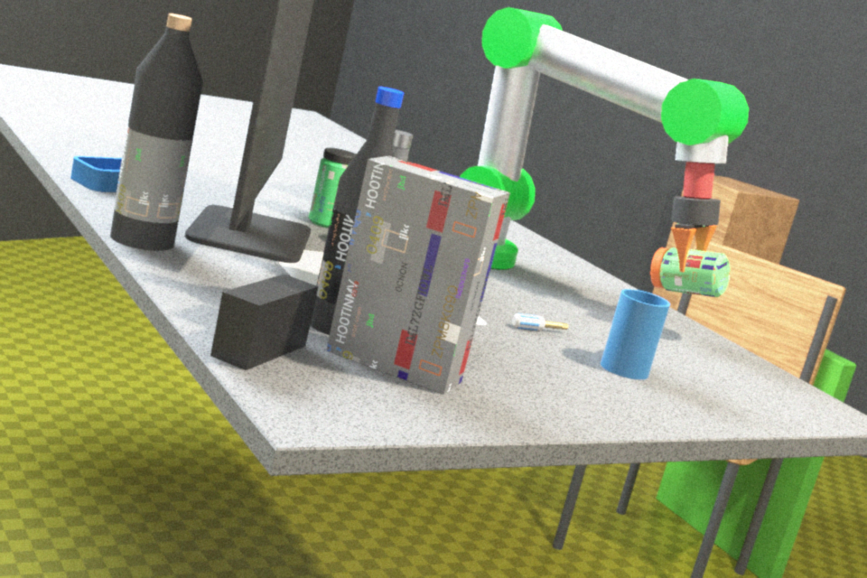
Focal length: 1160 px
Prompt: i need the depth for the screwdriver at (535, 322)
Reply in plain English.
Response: The screwdriver at (535, 322) sits about 1.62 metres away.

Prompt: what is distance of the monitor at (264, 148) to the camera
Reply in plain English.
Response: Its depth is about 1.62 metres.

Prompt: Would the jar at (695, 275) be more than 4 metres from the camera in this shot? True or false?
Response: false

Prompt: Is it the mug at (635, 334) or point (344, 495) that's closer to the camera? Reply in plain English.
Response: It looks like the mug at (635, 334) is nearer.

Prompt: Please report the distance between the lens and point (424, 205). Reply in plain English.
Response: Approximately 1.27 metres.

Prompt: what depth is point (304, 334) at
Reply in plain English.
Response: I'd say 1.34 metres.

